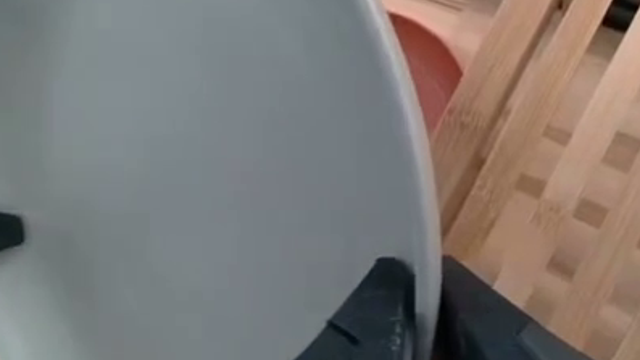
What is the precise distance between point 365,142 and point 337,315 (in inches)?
1.74

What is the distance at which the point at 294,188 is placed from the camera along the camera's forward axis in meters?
0.13

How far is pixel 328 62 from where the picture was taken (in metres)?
0.12

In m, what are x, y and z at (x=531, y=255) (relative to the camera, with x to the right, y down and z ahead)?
(0.090, 0.032, 0.214)

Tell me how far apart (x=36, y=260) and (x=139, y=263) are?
5.1 centimetres

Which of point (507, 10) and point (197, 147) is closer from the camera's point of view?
point (197, 147)

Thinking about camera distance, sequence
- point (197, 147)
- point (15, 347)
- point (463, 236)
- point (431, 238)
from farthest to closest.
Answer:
point (463, 236) → point (15, 347) → point (197, 147) → point (431, 238)

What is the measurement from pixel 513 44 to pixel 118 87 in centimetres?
16.8

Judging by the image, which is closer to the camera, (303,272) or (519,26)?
(303,272)

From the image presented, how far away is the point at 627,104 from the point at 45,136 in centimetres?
23.0

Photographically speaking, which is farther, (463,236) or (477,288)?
(463,236)

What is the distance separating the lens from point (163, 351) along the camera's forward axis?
17.6 centimetres

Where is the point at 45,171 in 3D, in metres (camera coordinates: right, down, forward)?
(-0.101, -0.003, 0.202)

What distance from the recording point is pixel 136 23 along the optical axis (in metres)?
0.16

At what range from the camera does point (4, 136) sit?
201mm

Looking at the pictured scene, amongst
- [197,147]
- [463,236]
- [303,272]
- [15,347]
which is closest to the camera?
[303,272]

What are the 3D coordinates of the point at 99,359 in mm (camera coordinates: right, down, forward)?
(-78, 64, 191)

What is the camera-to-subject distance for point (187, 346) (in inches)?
6.66

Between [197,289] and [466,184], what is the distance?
12.8 cm

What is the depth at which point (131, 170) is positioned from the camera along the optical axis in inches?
7.05

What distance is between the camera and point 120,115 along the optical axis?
176 millimetres

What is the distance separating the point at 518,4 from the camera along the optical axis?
237 millimetres
